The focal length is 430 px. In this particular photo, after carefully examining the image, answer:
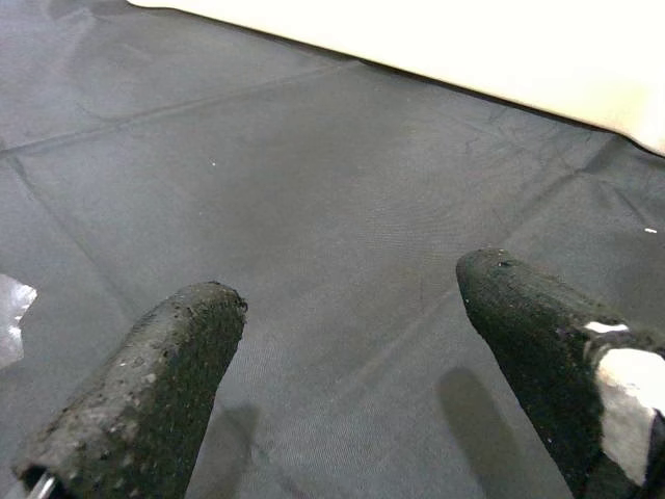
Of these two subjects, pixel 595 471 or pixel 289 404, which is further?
pixel 289 404

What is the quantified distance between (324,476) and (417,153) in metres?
0.194

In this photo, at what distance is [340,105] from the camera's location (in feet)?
1.004

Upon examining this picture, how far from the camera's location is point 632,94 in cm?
28.7

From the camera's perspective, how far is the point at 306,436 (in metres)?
0.144

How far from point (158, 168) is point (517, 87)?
266mm

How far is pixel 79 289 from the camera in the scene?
0.178m

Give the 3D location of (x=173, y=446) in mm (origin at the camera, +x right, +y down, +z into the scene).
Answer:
(-26, 32, 68)

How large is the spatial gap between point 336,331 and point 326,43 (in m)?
0.297

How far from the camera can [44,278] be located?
18.0cm

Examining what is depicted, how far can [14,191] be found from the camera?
0.220 m

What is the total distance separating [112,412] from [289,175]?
7.75 inches

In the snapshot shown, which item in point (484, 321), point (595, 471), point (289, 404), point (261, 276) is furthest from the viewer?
point (261, 276)

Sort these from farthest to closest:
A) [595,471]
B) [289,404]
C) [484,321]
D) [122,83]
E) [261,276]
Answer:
[122,83] → [261,276] → [289,404] → [484,321] → [595,471]

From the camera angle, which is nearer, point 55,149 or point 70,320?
point 70,320

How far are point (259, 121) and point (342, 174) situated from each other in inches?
3.13

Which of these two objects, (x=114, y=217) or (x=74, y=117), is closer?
(x=114, y=217)

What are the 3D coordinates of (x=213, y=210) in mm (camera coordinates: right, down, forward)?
(-63, -20, 220)

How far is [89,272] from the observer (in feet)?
0.608

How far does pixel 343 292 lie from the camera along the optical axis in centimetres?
18.7

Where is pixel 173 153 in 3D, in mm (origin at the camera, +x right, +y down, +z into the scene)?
(-97, -57, 253)

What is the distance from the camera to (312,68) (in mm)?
349

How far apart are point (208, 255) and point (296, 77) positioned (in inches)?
7.73
